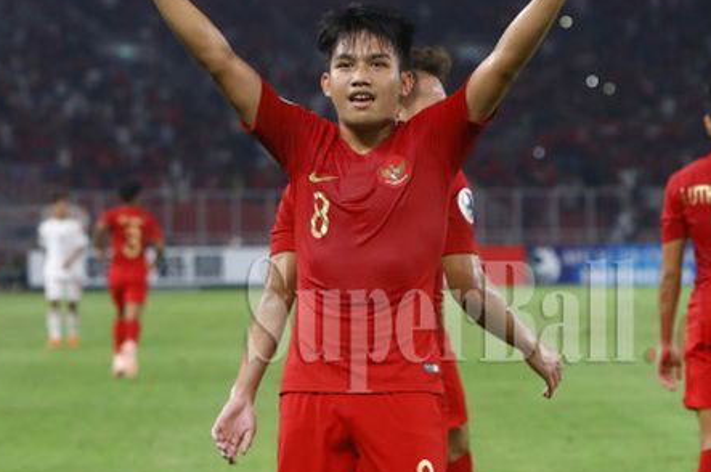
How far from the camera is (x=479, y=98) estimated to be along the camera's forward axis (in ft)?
37.9

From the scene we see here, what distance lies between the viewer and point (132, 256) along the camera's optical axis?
156 ft

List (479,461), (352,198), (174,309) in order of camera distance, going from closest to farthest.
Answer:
(352,198), (479,461), (174,309)

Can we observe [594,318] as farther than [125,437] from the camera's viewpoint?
Yes

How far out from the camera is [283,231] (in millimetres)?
12516

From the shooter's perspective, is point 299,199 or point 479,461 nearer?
point 299,199

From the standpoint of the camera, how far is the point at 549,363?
43.2 ft

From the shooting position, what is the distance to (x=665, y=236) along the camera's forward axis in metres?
19.0

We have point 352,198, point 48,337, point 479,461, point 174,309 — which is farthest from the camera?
point 174,309

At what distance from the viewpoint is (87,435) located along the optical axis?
3262 centimetres

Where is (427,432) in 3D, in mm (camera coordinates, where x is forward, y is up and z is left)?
(11716, -594, -218)

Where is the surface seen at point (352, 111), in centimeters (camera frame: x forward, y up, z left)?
(1163, 37, 1)

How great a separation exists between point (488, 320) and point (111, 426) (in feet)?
68.1

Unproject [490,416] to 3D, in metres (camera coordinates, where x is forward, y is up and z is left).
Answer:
(35.49, -1.65, -1.23)

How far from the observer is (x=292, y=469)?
11.6 m

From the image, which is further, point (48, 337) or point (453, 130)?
point (48, 337)

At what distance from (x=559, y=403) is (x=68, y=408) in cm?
478

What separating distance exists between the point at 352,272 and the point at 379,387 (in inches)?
14.1

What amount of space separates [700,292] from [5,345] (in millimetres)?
38687

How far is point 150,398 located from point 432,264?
91.2ft

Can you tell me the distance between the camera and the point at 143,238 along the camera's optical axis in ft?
156

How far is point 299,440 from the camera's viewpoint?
11.6 metres

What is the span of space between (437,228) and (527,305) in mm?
63213
